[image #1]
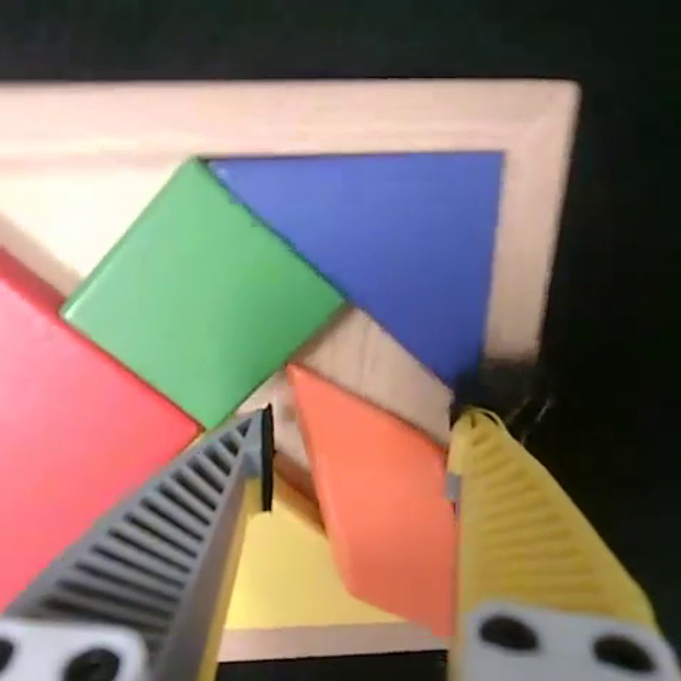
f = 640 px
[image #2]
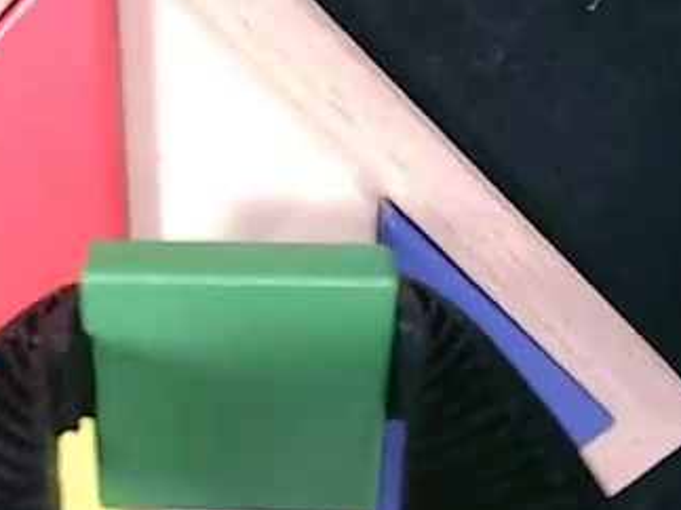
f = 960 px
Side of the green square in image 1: left.
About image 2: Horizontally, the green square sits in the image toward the left.
